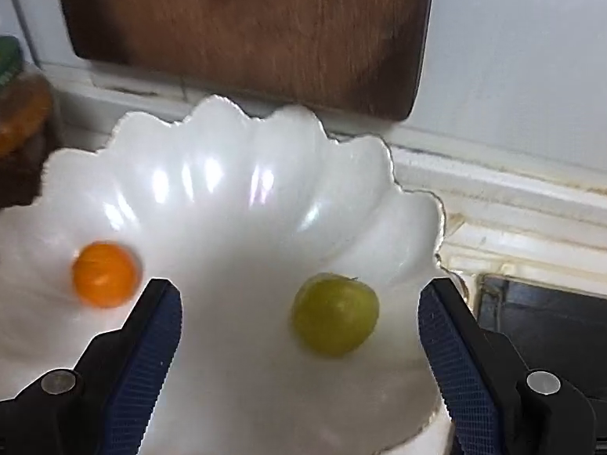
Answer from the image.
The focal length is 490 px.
(1) If the green fruit near (x=334, y=319) were pushed straight away from the orange fruit near (x=103, y=273), which way would it move from the camera's view, left or right?
(1) left (2) right
Solution: (2)
(2) Suppose the orange fruit near (x=103, y=273) gets bumped rightward in the photo. Does that move it toward the centre?
(1) no (2) yes
Solution: (2)
